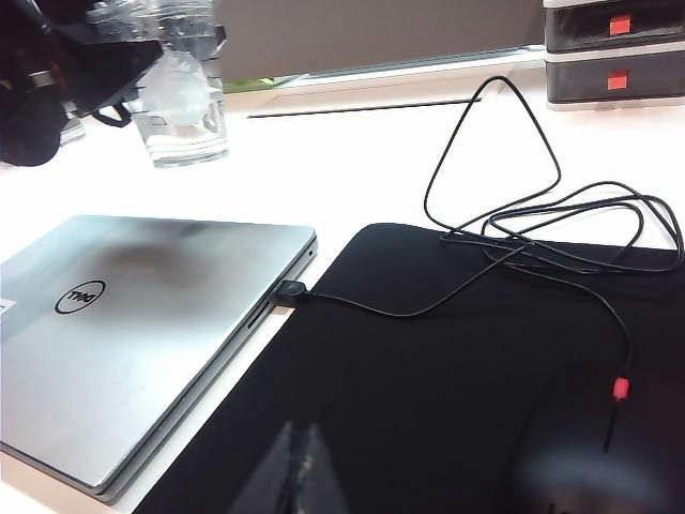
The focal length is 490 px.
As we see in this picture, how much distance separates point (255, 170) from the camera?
0.577 metres

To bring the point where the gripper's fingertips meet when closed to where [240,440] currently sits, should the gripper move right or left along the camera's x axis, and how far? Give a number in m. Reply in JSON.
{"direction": "left", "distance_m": 0.048}

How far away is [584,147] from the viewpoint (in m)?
0.430

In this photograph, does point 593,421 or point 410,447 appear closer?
point 593,421

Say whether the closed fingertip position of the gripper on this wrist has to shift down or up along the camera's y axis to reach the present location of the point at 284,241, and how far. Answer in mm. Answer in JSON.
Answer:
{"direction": "up", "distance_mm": 48}

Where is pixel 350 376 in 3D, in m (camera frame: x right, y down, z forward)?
(0.001, 0.068, 0.273)

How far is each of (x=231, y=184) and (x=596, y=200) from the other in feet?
1.235

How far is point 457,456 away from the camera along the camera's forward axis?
0.220 metres

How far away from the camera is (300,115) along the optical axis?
0.710 m

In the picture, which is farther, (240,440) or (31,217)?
(31,217)

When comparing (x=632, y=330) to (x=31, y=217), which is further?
(x=31, y=217)

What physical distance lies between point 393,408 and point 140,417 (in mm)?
139

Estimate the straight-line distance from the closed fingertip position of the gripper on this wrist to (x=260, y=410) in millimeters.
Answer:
183

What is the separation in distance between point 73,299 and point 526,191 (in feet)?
1.225

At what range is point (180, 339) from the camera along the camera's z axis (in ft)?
1.030

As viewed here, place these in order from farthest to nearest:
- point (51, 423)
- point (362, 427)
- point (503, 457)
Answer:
point (51, 423) > point (362, 427) > point (503, 457)

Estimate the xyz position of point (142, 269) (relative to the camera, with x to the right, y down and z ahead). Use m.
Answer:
(-0.169, 0.011, 0.401)

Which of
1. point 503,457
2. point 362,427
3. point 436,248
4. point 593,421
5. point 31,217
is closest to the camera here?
point 593,421

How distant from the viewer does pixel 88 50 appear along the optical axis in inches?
14.11

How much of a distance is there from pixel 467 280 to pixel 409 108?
14.31 inches

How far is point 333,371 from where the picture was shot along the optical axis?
0.279 metres

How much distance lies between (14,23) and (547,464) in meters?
0.426

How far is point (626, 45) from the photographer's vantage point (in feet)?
1.443

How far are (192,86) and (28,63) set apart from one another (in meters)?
0.116

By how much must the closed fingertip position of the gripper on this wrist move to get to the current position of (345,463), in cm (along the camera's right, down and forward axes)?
(0.7, 6.1, 13.4)

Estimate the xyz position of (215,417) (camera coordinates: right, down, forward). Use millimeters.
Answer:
(-74, 90, 271)

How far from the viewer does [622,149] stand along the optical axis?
41.2cm
